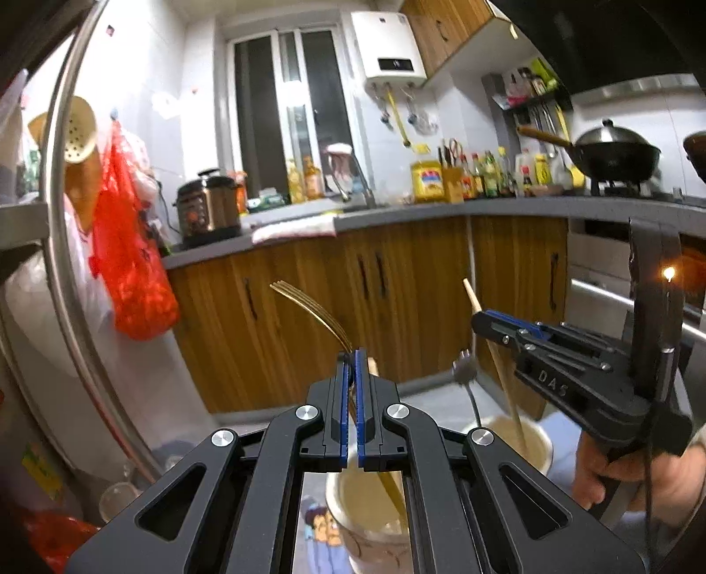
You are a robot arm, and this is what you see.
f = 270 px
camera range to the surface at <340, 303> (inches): 37.6
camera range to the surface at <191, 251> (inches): 32.0
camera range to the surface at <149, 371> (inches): 26.9
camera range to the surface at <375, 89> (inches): 48.1
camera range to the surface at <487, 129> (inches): 44.8
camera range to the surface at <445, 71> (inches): 40.5
